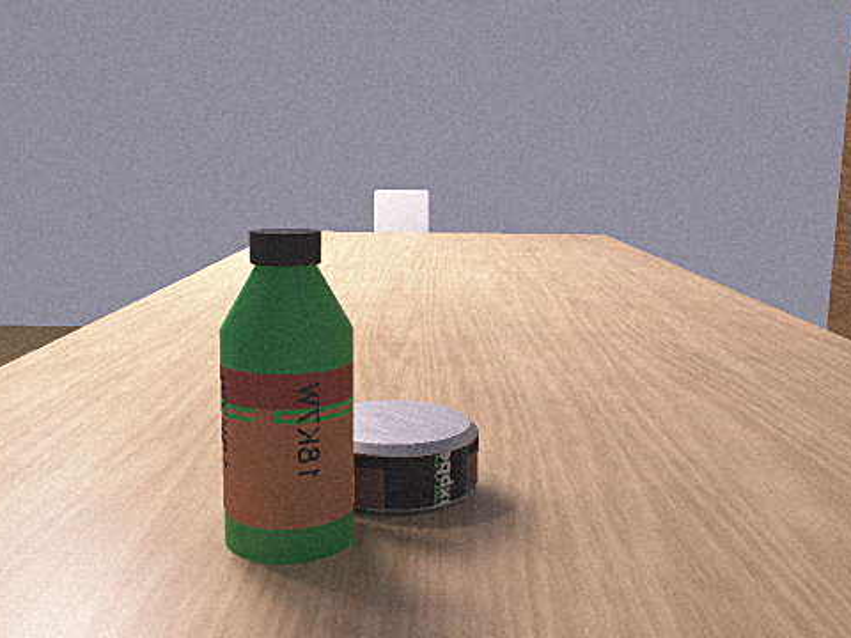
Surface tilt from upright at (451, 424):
90 degrees
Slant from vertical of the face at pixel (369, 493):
0 degrees
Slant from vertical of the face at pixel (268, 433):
0 degrees
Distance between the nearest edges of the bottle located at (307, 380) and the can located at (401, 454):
0.005m
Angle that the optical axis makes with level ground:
10 degrees
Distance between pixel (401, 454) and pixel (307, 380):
0.074m
